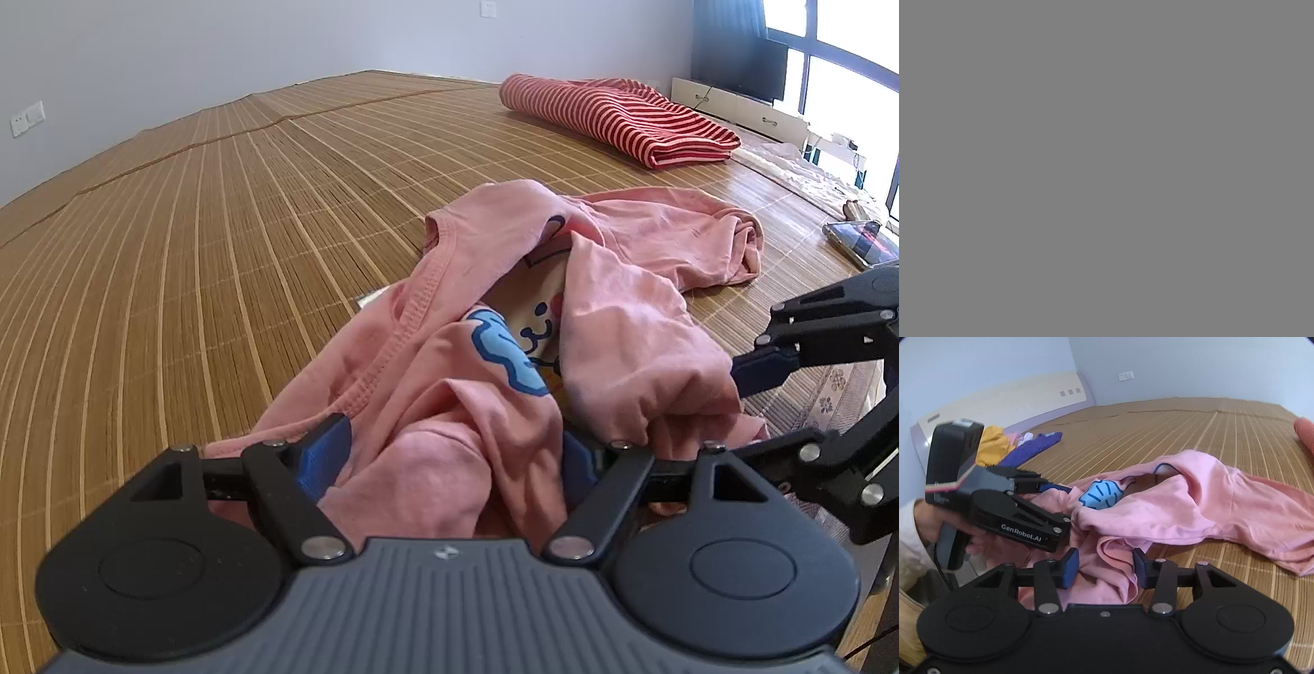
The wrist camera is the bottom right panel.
* **estimated depth of the headboard located at x=1002, y=402:** 121.4 centimeters
* **far object point x=1195, y=494 vs point x=1251, y=574:** point x=1195, y=494
* **depth offset point x=1065, y=418 relative to point x=1208, y=555:** 123.3 centimeters
* **distance camera to point x=1050, y=351:** 140.5 centimeters
* **point x=975, y=571 depth value:** 21.1 centimeters
* **point x=1106, y=618 camera range:** 5.2 centimeters
